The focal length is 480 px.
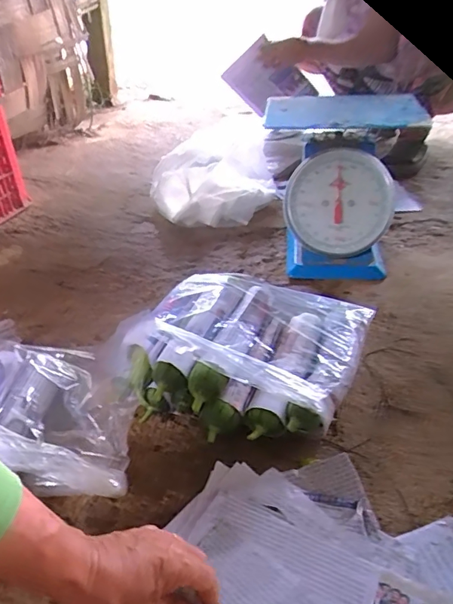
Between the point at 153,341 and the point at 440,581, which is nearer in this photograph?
the point at 440,581

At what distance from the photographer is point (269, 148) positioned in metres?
1.54

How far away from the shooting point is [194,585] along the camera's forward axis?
41.2 cm

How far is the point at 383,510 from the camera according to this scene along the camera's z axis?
1.816ft

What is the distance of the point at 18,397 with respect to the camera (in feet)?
2.17

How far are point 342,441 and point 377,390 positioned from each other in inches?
4.39

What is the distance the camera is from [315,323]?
738mm

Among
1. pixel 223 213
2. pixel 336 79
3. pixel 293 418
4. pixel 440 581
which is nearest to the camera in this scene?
pixel 440 581

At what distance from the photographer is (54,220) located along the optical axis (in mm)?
1278

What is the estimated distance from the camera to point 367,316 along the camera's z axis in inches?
30.03

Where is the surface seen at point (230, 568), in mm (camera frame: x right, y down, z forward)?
(5, 280, 505)

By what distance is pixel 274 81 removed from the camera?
147.5cm

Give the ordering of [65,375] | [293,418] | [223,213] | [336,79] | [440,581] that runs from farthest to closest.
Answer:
1. [336,79]
2. [223,213]
3. [65,375]
4. [293,418]
5. [440,581]

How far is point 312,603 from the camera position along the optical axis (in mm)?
474

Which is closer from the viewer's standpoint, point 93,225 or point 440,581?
point 440,581

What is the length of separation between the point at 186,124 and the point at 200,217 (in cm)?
99.6

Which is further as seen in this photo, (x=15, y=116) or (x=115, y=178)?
(x=15, y=116)

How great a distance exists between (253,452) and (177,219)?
0.70m

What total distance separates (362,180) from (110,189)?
0.83 metres

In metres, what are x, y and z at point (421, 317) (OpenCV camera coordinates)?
(0.332, 0.027, 0.817)

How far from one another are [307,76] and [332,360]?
3.896ft

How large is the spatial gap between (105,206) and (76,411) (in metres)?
0.83

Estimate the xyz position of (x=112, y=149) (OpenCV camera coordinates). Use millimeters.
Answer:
(-421, -562, 1776)
